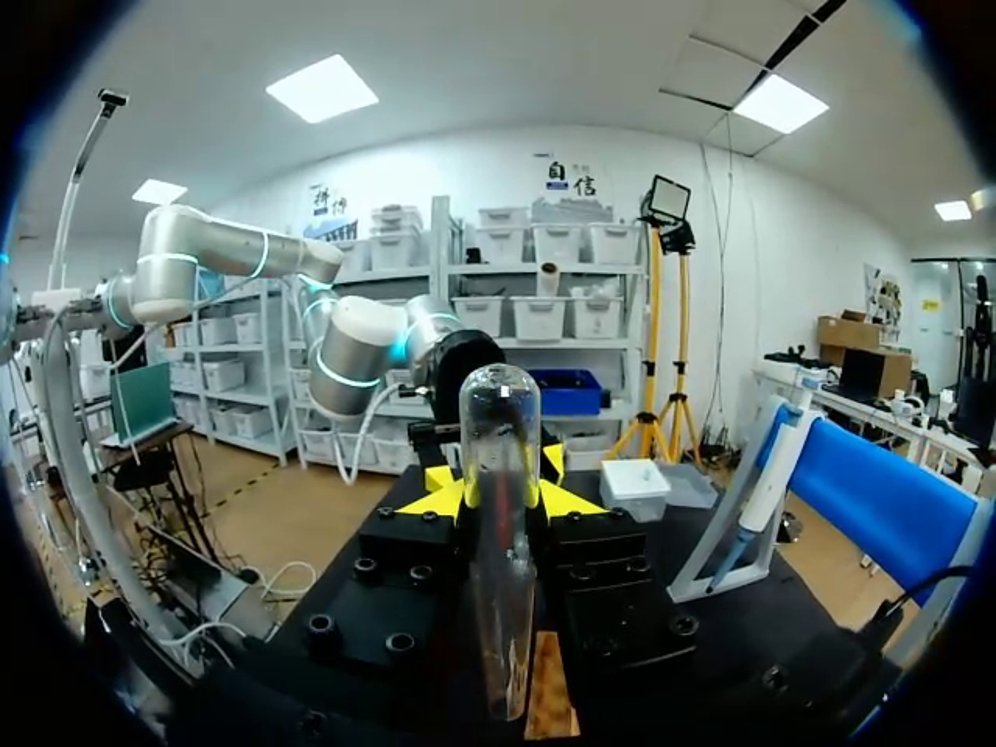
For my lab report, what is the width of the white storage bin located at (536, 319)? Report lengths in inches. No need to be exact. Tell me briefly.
Probably around 10 inches.
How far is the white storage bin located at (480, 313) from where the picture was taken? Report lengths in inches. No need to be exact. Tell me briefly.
It's about 72 inches away.
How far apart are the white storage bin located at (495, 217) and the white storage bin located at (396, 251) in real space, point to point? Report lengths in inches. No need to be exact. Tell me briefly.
They're about 25 inches apart.
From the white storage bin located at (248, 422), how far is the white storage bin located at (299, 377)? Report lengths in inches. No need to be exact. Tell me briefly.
approx 37 inches
